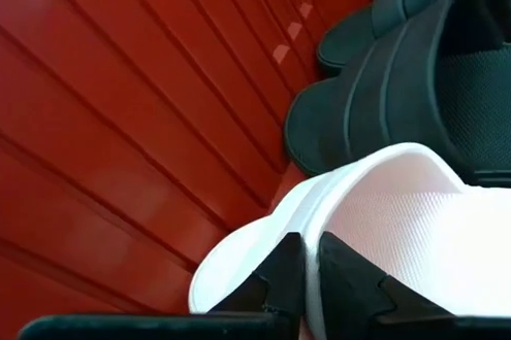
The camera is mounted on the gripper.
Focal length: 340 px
Q1. How far in the gripper's pointing direction does the pink slide at 442,247 lie beyond the fingertips in mm? No need to be exact. Number only.
A1. 29

Q2. L/R offset to the pink slide at 442,247 from the tips in mm? No need to be exact. Number only. Use signs: + is left.
A2. -60

Q3. To point directly at the pink slide at 442,247, which way does the arm need to shift in the wrist camera view, upward or downward?
A3. down

